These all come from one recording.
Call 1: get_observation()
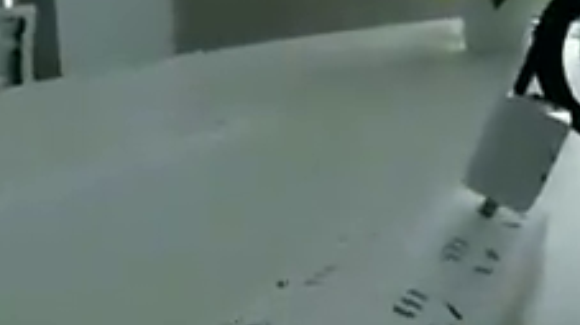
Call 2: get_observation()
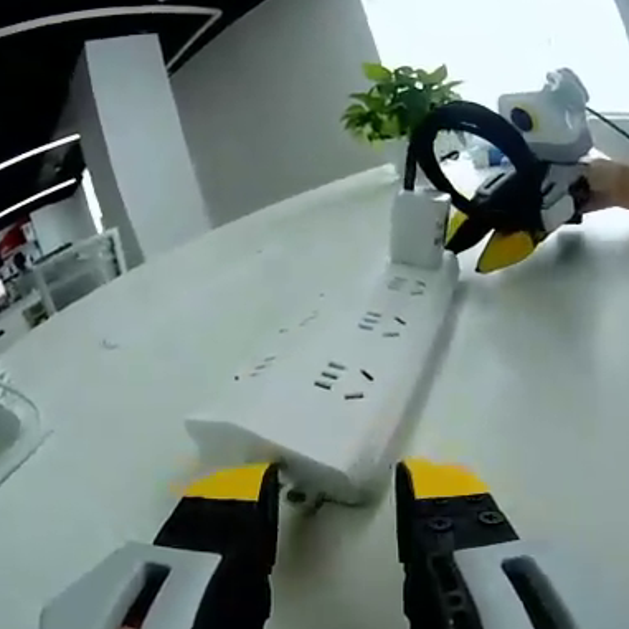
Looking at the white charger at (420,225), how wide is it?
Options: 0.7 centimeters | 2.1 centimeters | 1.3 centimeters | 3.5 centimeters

3.5 centimeters

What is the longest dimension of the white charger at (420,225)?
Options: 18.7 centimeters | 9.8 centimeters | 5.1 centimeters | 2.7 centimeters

5.1 centimeters

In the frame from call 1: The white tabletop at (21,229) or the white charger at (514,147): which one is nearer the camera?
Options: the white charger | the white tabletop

the white charger

